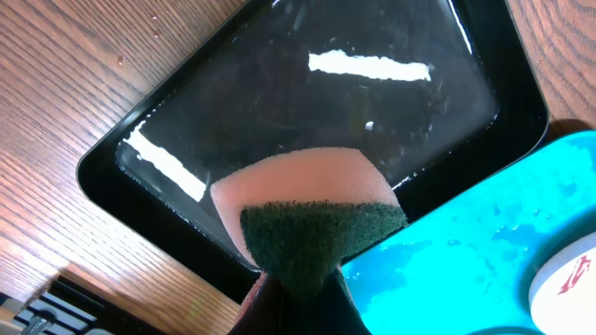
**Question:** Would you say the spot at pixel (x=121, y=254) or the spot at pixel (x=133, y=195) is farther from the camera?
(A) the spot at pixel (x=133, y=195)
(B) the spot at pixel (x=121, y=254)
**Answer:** (B) the spot at pixel (x=121, y=254)

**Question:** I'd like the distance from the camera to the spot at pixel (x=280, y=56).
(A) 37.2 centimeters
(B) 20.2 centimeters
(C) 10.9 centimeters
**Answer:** (B) 20.2 centimeters

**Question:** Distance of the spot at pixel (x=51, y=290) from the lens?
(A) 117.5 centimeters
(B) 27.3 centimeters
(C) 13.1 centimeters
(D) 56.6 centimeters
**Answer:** (B) 27.3 centimeters

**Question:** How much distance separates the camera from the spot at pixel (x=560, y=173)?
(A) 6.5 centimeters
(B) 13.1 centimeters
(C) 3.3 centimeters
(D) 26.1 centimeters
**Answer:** (D) 26.1 centimeters

